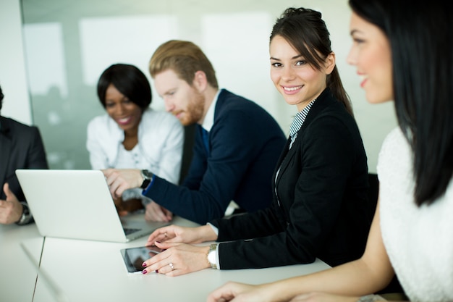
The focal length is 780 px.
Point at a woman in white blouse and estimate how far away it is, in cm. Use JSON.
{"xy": [134, 136], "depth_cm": 307.5}
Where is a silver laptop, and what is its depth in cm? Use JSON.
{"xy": [78, 206], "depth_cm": 223.0}
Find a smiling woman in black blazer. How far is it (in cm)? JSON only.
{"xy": [297, 175], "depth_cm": 203.8}
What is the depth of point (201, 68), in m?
2.704
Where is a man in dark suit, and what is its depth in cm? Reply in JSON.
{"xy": [217, 142], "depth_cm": 248.8}
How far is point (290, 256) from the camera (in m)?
1.952
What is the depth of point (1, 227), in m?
2.551
